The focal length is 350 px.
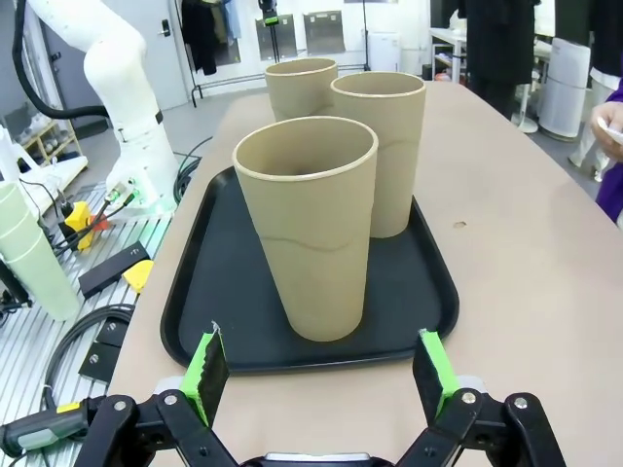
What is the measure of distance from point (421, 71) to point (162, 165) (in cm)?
391.5

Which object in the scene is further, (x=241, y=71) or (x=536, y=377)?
(x=241, y=71)

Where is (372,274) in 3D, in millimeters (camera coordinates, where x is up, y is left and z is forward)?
(-30, -52, 329)

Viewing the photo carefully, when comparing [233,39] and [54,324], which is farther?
[233,39]

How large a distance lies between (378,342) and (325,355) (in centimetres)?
4.3

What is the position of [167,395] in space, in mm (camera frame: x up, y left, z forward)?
(-45, 44, 92)

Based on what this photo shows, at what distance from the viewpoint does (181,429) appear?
0.256ft

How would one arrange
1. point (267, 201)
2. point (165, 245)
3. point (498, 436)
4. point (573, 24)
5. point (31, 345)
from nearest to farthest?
1. point (498, 436)
2. point (267, 201)
3. point (165, 245)
4. point (31, 345)
5. point (573, 24)

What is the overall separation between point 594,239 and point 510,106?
1994 mm

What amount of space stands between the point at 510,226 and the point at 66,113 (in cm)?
84.4

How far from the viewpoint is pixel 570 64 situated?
1982 millimetres

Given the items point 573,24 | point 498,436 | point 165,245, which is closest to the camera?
point 498,436

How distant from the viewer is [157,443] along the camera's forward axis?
0.087 m

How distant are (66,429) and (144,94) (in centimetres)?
60.6

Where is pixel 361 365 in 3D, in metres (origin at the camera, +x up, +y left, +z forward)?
(-0.095, -0.035, 0.262)

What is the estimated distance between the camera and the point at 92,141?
340.8 centimetres

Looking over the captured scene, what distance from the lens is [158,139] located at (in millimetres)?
682

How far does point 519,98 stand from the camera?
244.1 centimetres

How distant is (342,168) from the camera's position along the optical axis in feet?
0.565

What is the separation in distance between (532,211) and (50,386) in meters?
0.723

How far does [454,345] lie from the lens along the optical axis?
26.3 centimetres

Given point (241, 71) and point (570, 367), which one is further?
point (241, 71)

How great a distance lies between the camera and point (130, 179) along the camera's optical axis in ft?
2.269
